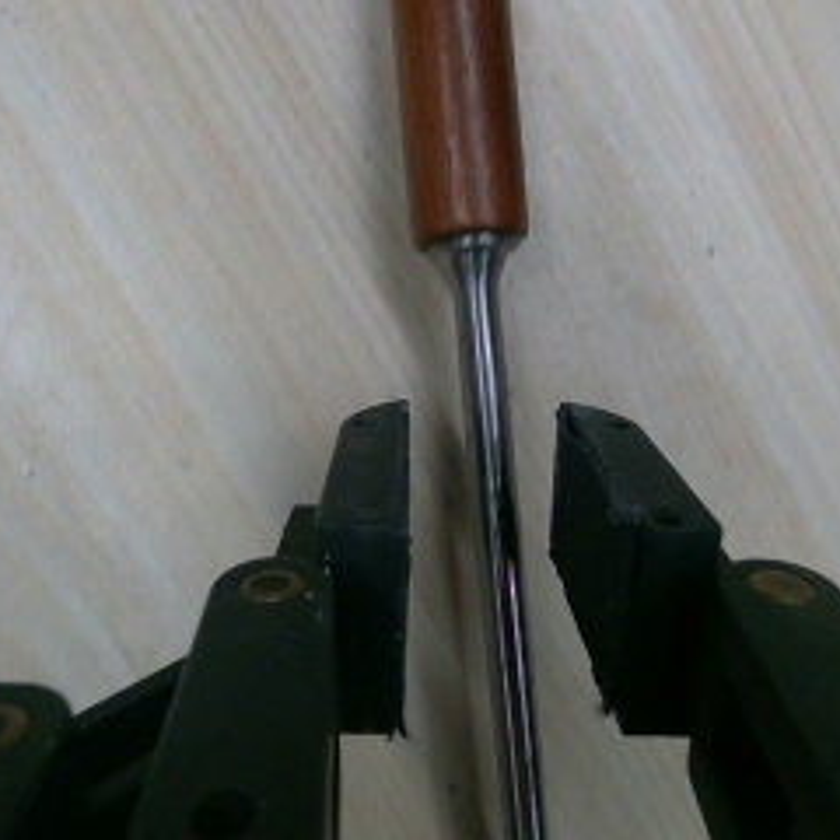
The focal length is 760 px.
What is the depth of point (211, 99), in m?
0.12
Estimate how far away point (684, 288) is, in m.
0.13
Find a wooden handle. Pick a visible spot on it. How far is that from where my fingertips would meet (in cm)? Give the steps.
Where the fingertips would meet: pixel (478, 478), depth ~ 11.2 cm
Wooden handle: pixel (477, 162), depth ~ 11.0 cm
Ahead = object depth - fingertip depth = 11.0 - 11.2 = -0.2 cm
Right of the fingertips ~ 0.0 cm
Down from the fingertips ~ -4.6 cm
Total distance = sqrt(ahead**2 + right**2 + down**2) = sqrt((-0.2)**2 + 0.0**2 + (-4.6)**2) = 4.6 cm
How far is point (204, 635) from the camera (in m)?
0.06
